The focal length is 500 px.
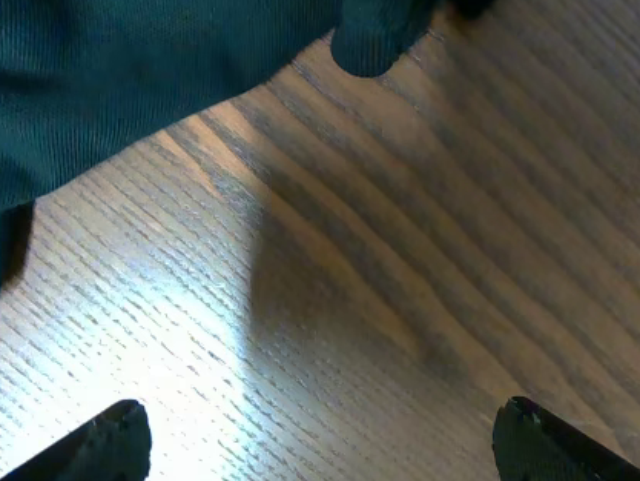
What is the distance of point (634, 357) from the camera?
0.494ft

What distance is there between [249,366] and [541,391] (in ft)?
0.29

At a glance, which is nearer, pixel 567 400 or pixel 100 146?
pixel 100 146

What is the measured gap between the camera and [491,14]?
0.14 metres

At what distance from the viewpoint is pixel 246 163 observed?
0.473 feet

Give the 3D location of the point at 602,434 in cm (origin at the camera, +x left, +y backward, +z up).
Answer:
(-8.8, -15.2, -6.0)

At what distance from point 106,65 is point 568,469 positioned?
132 millimetres

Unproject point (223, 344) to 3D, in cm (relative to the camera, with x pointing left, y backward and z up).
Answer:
(2.9, -14.7, -3.1)

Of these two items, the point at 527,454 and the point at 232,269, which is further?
the point at 232,269

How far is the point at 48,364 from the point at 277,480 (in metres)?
0.08

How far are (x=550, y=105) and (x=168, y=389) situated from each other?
14.0 cm

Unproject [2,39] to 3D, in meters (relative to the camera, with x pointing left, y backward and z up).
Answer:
(0.075, -0.118, 0.047)

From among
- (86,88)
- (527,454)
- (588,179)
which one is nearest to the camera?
(527,454)

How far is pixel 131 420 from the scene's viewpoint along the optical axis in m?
0.09

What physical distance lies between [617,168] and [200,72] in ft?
0.40

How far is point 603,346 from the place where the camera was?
5.91 inches

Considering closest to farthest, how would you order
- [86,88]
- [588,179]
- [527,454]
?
[527,454] < [86,88] < [588,179]

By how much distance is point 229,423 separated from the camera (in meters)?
0.15

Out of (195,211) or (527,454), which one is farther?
(195,211)

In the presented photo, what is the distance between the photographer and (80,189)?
143mm

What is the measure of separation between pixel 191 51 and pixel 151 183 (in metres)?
0.04

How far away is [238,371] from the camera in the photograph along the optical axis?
14.8 centimetres

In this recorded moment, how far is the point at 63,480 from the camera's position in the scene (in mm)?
67
